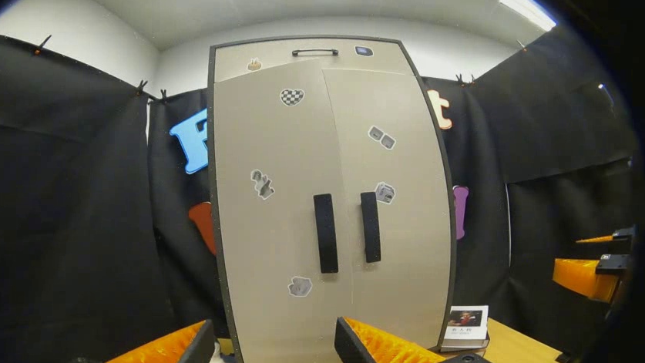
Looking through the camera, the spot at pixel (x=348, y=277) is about 0.419 meters away.
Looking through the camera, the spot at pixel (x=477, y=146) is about 1.121 meters away.
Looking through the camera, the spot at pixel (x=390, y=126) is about 0.498 meters away.
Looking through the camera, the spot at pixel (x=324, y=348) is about 0.405 meters away.
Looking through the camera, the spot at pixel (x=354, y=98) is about 0.485 meters away.
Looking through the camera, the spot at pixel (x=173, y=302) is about 1.029 meters away.
